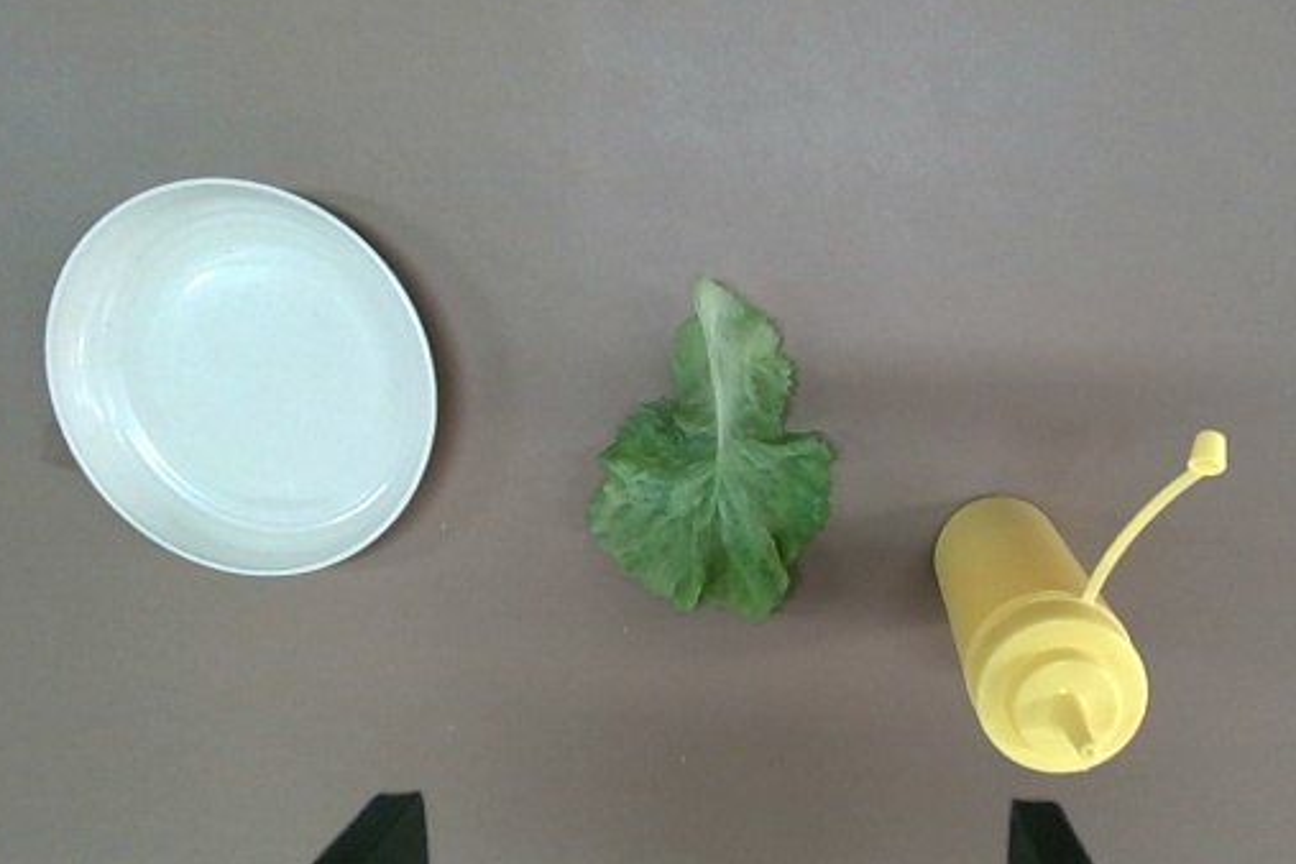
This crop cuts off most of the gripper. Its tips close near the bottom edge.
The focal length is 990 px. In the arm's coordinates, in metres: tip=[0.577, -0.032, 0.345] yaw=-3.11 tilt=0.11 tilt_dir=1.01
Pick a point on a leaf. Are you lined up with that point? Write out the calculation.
Leaf: pixel (711, 499)
Going straight down, the gripper lands at: (804, 448)
Gap right in the picture ~ -0.047 m
Gap up in the picture ~ -0.028 m
Picture right, in the arm's axes = (cos(yaw), sin(yaw)) = (cos(-3.11), sin(-3.11)) = (-1.000, -0.032)
Picture up, in the arm's axes = (-sin(yaw), cos(yaw)) = (0.032, -1.000)
Move = gap right * picture right + gap up * picture up = -0.047 * (-1.000, -0.032) + (-0.028) * (0.032, -1.000) = (0.046, 0.030) m
Target = tip + move = (0.577, -0.032) + (0.046, 0.030) = (0.623, -0.002) m
Length of the move = sqrt(0.046**2 + 0.030**2) = 0.055 m
Lined up (within 0.02 m)? 0.055 >= 0.02, so no
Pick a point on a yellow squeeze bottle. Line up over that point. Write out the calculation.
Yellow squeeze bottle: pixel (1051, 663)
Going straight down, the gripper lands at: (804, 448)
Gap right in the picture ~ 0.093 m
Gap up in the picture ~ -0.048 m
Picture right, in the arm's axes = (cos(yaw), sin(yaw)) = (cos(-3.11), sin(-3.11)) = (-1.000, -0.032)
Picture up, in the arm's axes = (-sin(yaw), cos(yaw)) = (0.032, -1.000)
Move = gap right * picture right + gap up * picture up = 0.093 * (-1.000, -0.032) + (-0.048) * (0.032, -1.000) = (-0.095, 0.045) m
Target = tip + move = (0.577, -0.032) + (-0.095, 0.045) = (0.482, 0.013) m
Length of the move = sqrt((-0.095)**2 + 0.045**2) = 0.105 m
Lined up before the move (within 0.02 m)? 0.105 >= 0.02, so no
